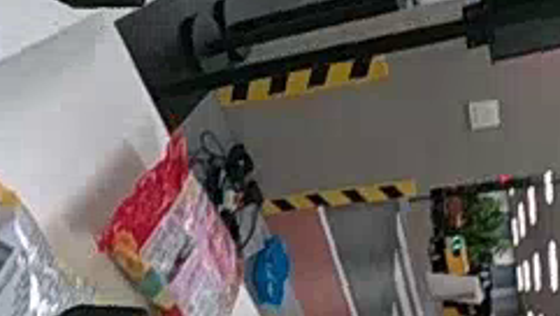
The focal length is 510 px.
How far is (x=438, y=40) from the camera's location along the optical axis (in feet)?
4.197

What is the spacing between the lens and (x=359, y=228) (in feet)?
15.610

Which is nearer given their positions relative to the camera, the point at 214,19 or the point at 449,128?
the point at 449,128

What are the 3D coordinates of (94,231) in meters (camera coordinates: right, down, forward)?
(-0.171, 0.068, 0.491)

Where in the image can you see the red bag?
(196,279)

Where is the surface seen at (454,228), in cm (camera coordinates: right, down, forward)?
(363.2, 148.2, 1020.0)

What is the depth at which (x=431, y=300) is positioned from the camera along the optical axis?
8873 mm

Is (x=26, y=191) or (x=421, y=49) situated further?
(x=421, y=49)

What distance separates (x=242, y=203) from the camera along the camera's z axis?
2.318 m

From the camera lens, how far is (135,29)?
1.873 meters

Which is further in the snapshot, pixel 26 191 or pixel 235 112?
pixel 235 112

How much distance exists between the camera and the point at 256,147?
2.481 m

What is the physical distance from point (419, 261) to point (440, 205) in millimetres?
2417

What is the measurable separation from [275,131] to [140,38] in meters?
0.781

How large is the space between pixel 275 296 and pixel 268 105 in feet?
3.045

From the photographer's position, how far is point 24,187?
1.387 feet

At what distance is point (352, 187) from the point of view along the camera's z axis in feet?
7.956

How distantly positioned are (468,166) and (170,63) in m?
1.364
